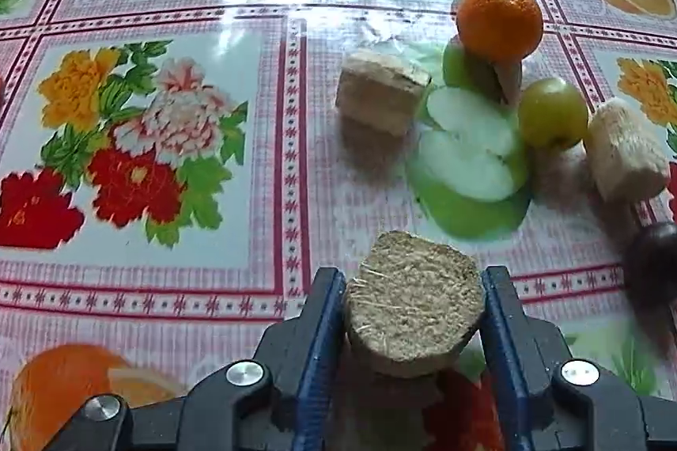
<question>What gripper opening do I need for the green round fruit @ (550, 109)?</question>
<answer>2.5 centimetres</answer>
